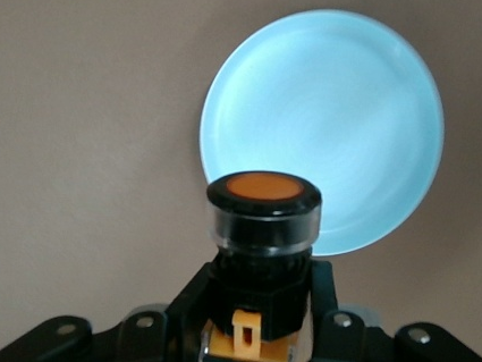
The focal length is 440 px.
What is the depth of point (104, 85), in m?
0.32
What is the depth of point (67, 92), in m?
0.32
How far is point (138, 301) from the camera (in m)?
0.35
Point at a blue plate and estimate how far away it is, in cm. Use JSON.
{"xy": [326, 99], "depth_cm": 34.1}
